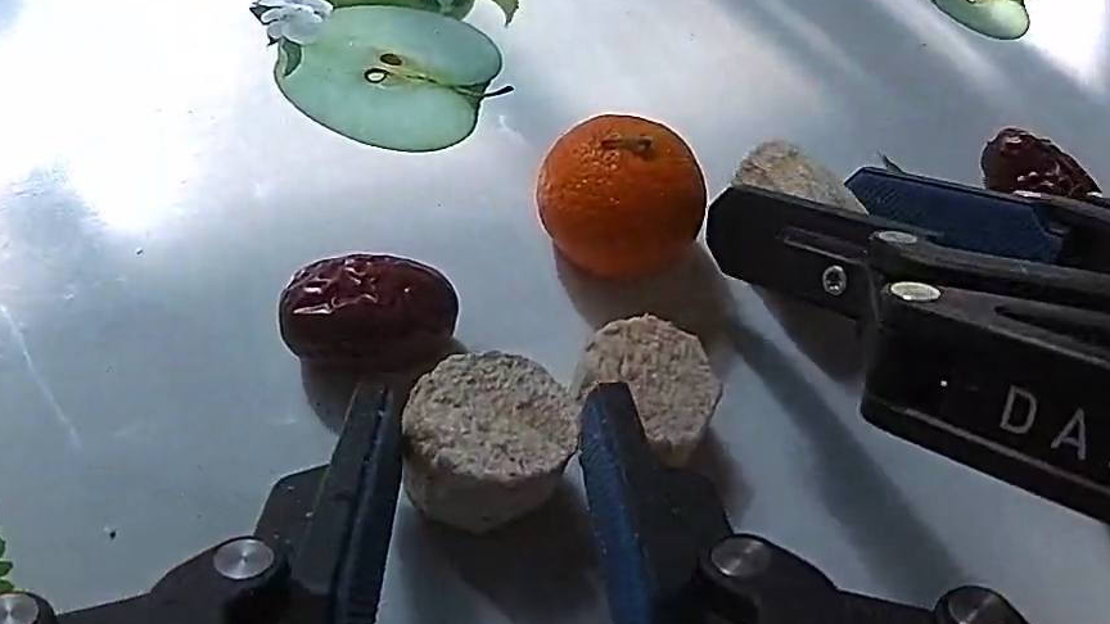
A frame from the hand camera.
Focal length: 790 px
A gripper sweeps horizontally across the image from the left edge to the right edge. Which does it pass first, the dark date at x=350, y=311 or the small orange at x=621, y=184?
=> the dark date
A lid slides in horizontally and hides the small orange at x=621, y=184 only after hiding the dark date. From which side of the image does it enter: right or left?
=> left
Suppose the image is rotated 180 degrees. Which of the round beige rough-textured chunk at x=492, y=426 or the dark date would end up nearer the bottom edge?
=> the dark date
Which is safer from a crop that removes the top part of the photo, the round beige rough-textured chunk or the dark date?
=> the round beige rough-textured chunk
